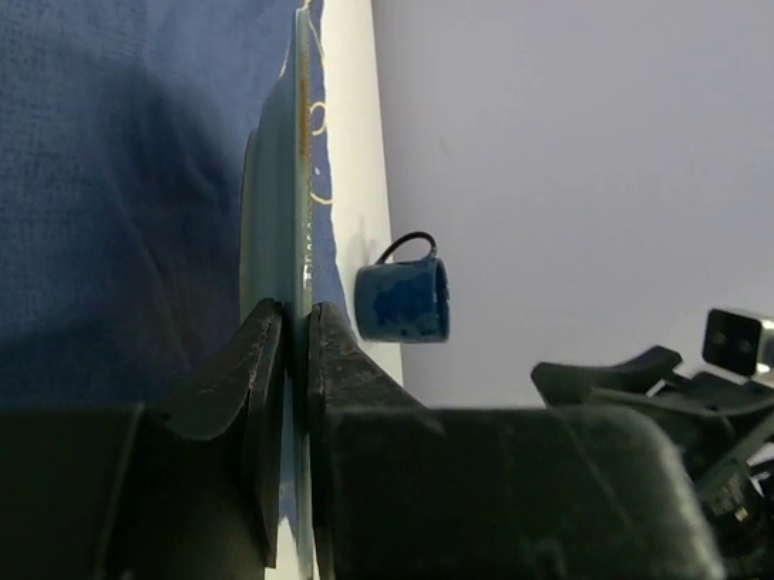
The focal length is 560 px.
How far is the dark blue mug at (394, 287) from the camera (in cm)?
57.2
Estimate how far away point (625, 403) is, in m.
0.322
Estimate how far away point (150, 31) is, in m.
0.271
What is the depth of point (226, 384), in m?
0.088
